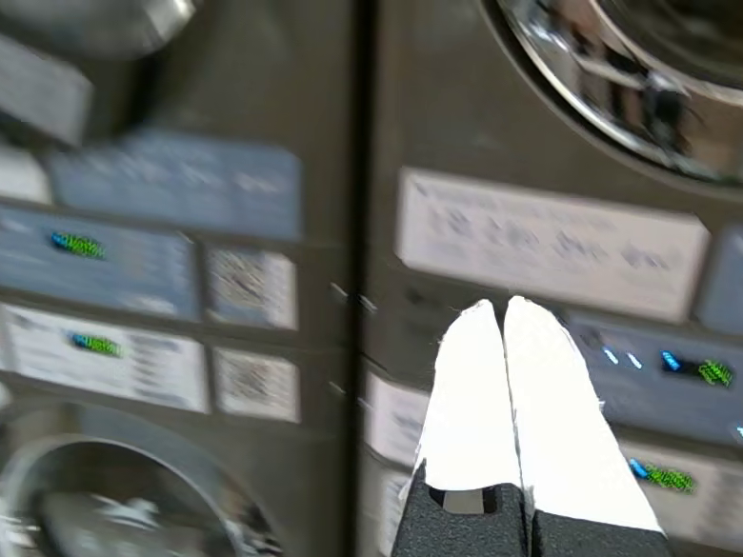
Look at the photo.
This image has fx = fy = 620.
**In the real world, how long is the white tag seen at column 593, row 253? Measure in cm. Roughly is fine. Say it as you would aloud.**
Twenty-eight centimetres.

